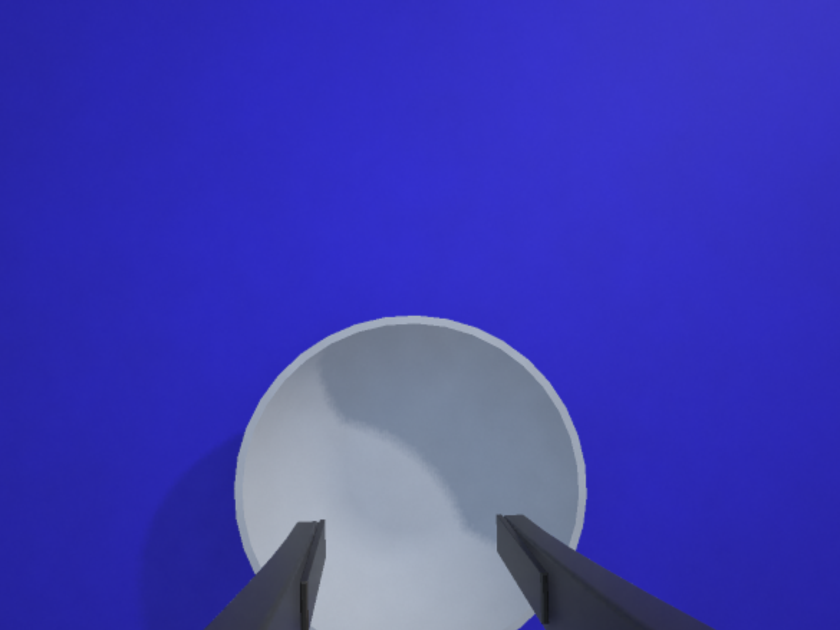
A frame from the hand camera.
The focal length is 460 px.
- axial distance tip to the bowl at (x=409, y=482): 7.1 cm
- the surface at (x=616, y=95) from gripper fingertips: 20.7 cm
- the surface at (x=0, y=398) approach-axis distance ahead of gripper: 7.7 cm
- sideways alignment to the surface at (x=0, y=398): Left: 17.7 cm
- the surface at (x=689, y=425) left or right of hand: Right
- the surface at (x=689, y=425) vert. offset from the gripper axis, wrist cam: Up: 1.9 cm
- vertical error from the tool axis to the surface at (x=0, y=398), wrist view: Up: 3.2 cm
